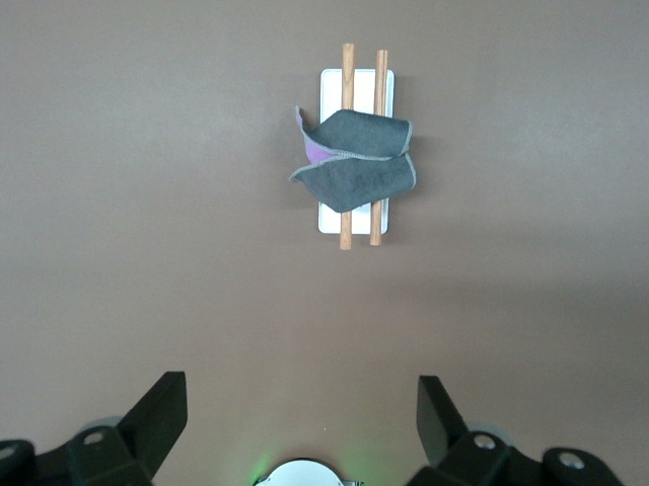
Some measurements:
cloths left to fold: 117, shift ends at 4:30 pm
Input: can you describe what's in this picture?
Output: a dark grey cloth with a purple underside is draped over two wooden sticks and a white rectangular object on a plain brownish surface, with black gripper parts at the bottom edge.
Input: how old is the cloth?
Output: i can't tell its age from a photo.
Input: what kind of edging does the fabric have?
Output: a light stitched border
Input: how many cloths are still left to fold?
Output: 117 cloths
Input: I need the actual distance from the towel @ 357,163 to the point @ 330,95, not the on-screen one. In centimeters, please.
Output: Approx. 16.2 centimeters.
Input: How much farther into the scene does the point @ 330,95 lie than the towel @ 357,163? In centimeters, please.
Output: Approx. 10.2 centimeters.
